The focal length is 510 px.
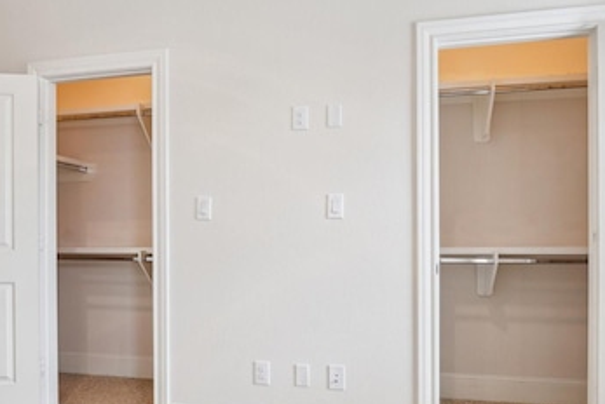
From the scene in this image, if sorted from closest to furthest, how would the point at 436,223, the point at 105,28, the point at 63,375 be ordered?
1. the point at 436,223
2. the point at 105,28
3. the point at 63,375

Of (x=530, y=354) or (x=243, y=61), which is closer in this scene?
(x=243, y=61)

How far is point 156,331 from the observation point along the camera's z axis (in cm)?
273

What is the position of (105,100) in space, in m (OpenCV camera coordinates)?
(-1.59, -0.81, 4.13)

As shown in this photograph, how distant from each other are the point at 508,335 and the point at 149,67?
9.12 feet

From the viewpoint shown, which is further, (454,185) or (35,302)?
(454,185)

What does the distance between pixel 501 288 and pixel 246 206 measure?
5.99ft

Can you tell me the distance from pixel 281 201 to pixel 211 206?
0.39 metres

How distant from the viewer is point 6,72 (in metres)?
3.10

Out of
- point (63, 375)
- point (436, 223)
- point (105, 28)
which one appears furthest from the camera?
point (63, 375)

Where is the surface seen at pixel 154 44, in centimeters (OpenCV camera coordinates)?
(-83, -87, 288)

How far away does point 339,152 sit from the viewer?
2.62 meters

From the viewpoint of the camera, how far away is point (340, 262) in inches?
102

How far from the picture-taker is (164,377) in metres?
2.70

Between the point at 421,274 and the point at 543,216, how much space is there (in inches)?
52.6

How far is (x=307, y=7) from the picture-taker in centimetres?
270

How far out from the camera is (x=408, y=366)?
2471 millimetres

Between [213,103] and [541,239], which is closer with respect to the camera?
[213,103]

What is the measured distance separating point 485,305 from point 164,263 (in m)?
2.10

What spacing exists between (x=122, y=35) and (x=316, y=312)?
1893 millimetres

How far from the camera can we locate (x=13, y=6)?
3.11 metres

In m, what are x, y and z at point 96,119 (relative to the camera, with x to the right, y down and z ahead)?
(-1.62, -0.64, 4.01)

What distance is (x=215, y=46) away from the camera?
110 inches
